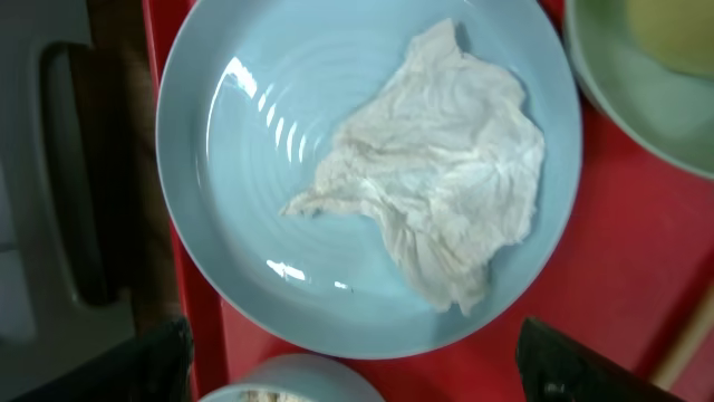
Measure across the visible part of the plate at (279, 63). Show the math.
Physical size ~ 18.7 cm
Edge pixels: (161, 179), (577, 179)
Size in the image = 577 - 161 = 416 px
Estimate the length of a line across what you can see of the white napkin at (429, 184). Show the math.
Physical size ~ 9.1 cm
Edge pixels: (386, 248), (506, 72)
Size in the image = sqrt((506 - 386)**2 + (248 - 72)**2) = 213 px
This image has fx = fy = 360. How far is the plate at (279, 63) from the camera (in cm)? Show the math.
Distance = focal length * physical size / size in the image = 360 * 18.7 / 416 = 16.2 cm
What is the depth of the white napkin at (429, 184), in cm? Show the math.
Distance = focal length * physical size / size in the image = 360 * 9.1 / 213 = 15.4 cm
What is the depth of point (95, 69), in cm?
20.7
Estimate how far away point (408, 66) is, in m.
0.16
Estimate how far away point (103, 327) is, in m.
0.22
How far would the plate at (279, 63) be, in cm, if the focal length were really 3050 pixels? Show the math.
Distance = focal length * physical size / size in the image = 3050 * 18.7 / 416 = 137.1 cm
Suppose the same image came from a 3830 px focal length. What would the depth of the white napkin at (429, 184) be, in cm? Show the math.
Distance = focal length * physical size / size in the image = 3830 * 9.1 / 213 = 163.6 cm
